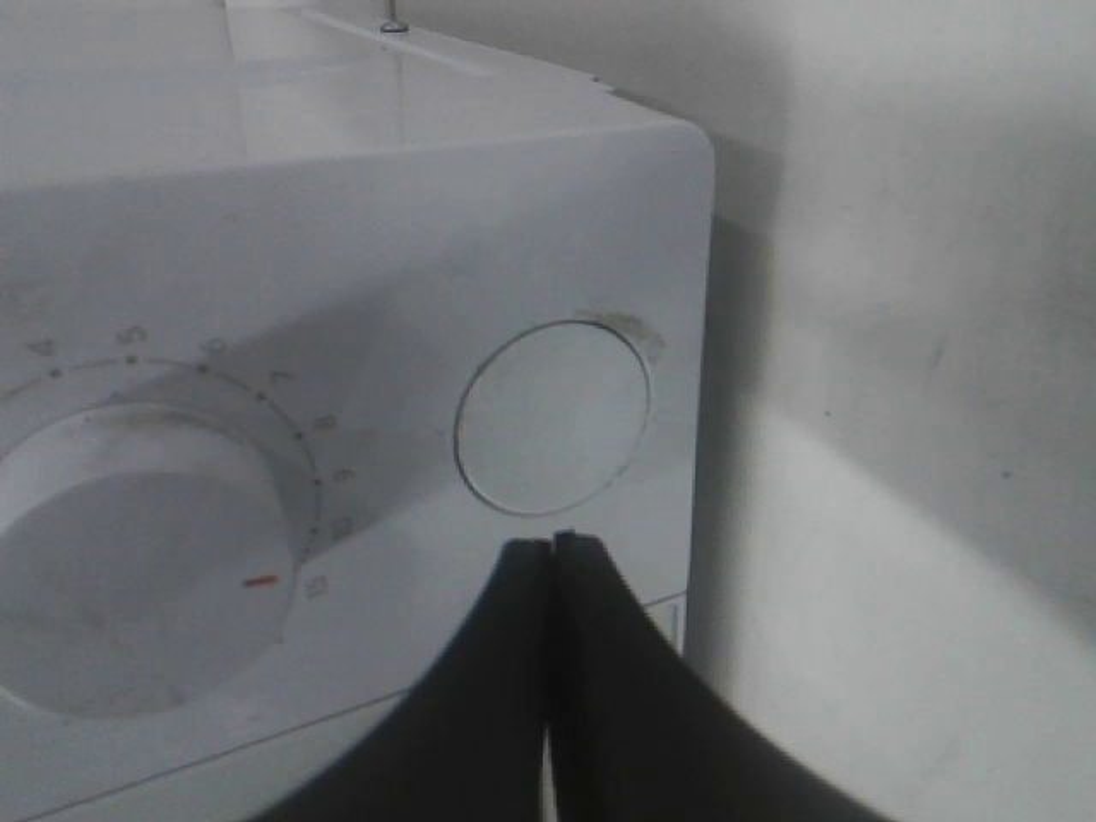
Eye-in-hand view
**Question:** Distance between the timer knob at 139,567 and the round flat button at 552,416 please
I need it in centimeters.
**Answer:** 6.3

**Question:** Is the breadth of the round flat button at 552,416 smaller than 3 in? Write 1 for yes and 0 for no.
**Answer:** 1

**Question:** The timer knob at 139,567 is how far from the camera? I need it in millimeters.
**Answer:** 101

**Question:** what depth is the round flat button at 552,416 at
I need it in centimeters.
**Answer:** 13.9

